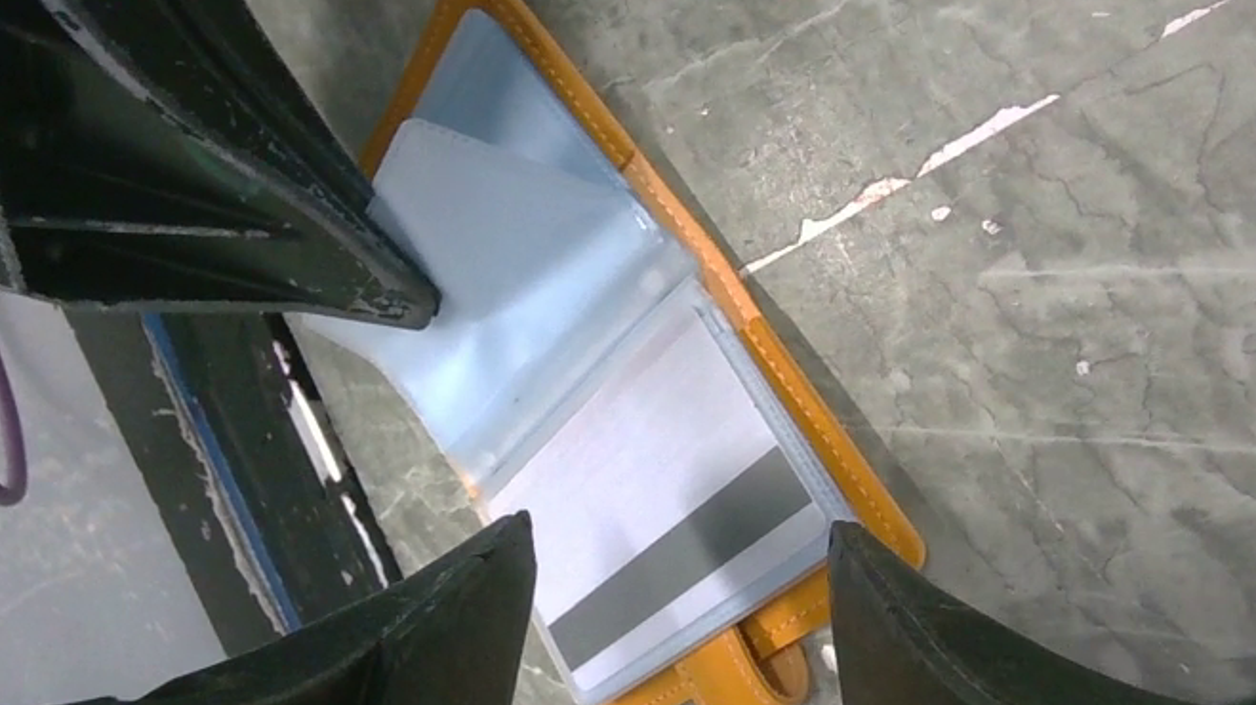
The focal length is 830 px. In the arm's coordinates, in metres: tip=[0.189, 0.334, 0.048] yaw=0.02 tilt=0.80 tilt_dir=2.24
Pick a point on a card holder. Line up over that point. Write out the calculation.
Card holder: pixel (607, 322)
Where the gripper would land: (742, 499)
Gap right in the picture ~ -0.037 m
Gap up in the picture ~ 0.033 m
Picture right, in the arm's axes = (cos(yaw), sin(yaw)) = (cos(0.02), sin(0.02)) = (1.000, 0.020)
Picture up, in the arm's axes = (-sin(yaw), cos(yaw)) = (-0.020, 1.000)
Move = gap right * picture right + gap up * picture up = -0.037 * (1.000, 0.020) + 0.033 * (-0.020, 1.000) = (-0.038, 0.032) m
New position = tip + move = (0.189, 0.334) + (-0.038, 0.032) = (0.151, 0.366) m
Length of the move = sqrt((-0.038)**2 + 0.032**2) = 0.050 m
Lined up to begin with (within 0.02 m)? 0.050 >= 0.02, so no
